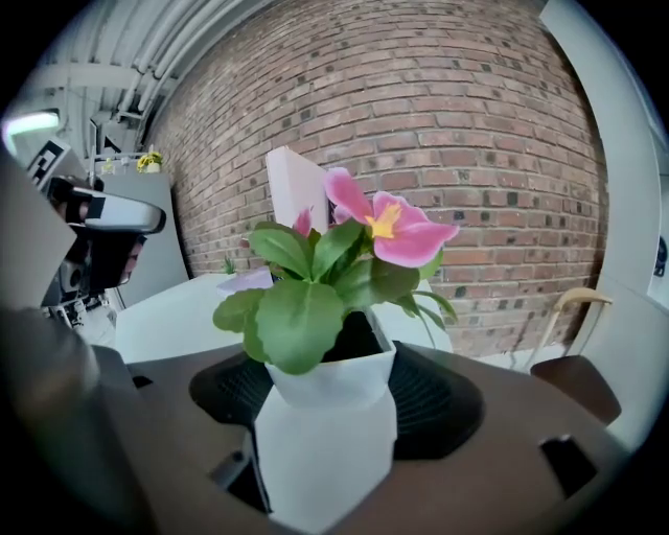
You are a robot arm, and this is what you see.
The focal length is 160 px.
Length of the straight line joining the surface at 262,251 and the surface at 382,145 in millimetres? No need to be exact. about 497 millimeters
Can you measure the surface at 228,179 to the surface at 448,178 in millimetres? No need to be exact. about 874 millimeters
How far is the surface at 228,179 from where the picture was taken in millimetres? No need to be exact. about 606 millimeters
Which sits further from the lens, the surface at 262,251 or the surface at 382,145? the surface at 382,145
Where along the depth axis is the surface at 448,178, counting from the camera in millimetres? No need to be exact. about 355 millimeters
